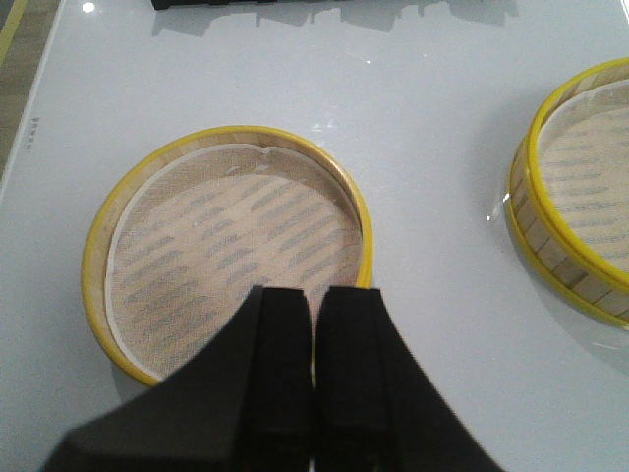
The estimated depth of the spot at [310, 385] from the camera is 3.2 in.
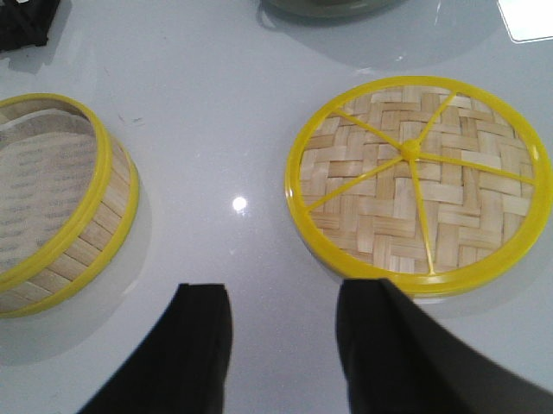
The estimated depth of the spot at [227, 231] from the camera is 15.8 in.
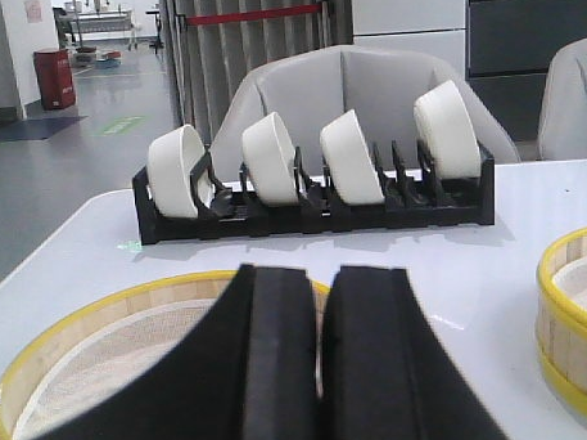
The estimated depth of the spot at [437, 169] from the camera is 28.0 in.
